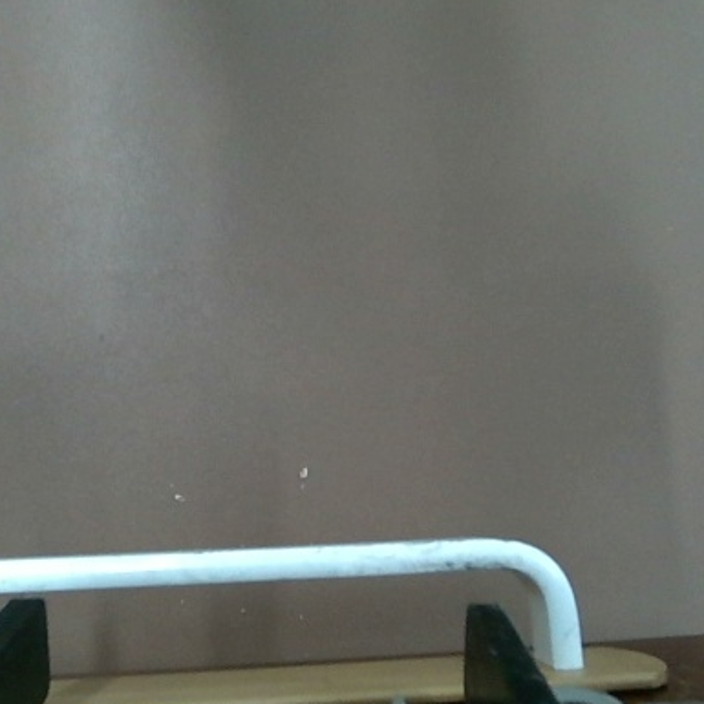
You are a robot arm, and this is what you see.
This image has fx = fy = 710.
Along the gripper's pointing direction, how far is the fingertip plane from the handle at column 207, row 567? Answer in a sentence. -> It's 0.9cm.
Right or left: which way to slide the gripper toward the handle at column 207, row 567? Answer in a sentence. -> It's left for the handle at column 207, row 567.
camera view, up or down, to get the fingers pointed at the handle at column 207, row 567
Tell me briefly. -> Needs to go up.
